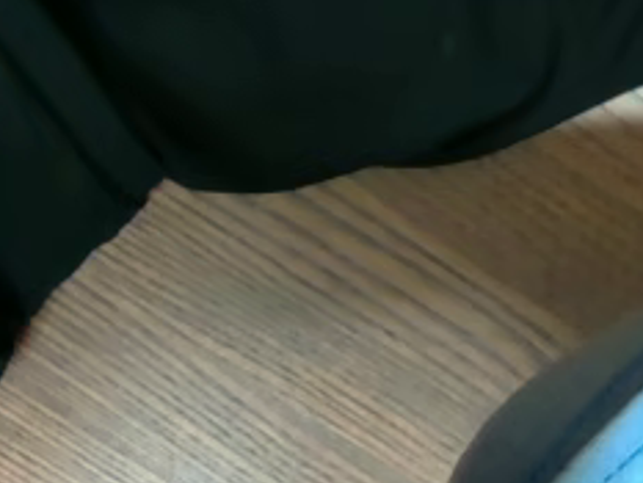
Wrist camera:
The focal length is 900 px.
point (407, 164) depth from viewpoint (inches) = 10.2
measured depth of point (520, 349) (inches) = 10.7
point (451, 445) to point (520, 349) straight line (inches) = 1.6
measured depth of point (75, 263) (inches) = 10.8
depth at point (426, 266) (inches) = 10.7
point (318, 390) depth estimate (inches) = 11.2
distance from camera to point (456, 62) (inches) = 9.3
